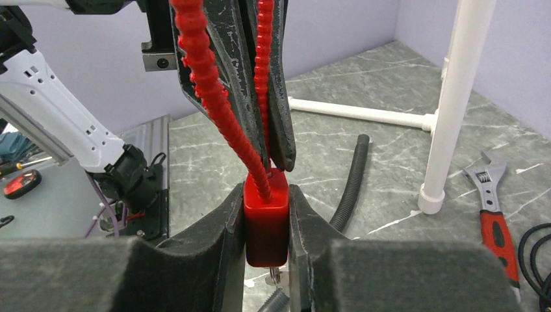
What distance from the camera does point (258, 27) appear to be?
0.343 feet

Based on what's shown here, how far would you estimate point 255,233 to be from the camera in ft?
0.360

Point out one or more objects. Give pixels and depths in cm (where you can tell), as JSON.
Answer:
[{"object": "small metal key", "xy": [274, 276]}, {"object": "red-handled wrench", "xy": [494, 218], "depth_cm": 41.3}]

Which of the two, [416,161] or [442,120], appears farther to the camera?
[416,161]

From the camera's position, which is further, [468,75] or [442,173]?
[442,173]

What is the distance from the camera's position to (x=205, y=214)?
0.551m

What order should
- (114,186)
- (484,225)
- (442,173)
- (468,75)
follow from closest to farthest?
(468,75) → (442,173) → (484,225) → (114,186)

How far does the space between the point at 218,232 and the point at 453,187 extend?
504 millimetres

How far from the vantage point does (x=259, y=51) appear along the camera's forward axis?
0.349ft

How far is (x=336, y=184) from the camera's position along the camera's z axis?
53.1cm

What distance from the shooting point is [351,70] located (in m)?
0.770

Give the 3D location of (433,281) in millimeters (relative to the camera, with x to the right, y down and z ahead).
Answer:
(16, 14, 30)

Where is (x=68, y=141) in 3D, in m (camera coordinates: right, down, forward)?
(-0.324, -0.020, 0.426)

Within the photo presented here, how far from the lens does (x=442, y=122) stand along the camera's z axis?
0.323m

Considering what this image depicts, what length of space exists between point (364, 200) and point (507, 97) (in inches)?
14.35

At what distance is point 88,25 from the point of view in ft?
1.992

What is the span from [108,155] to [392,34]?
0.809m

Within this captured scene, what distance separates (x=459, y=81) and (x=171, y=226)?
1.706 ft
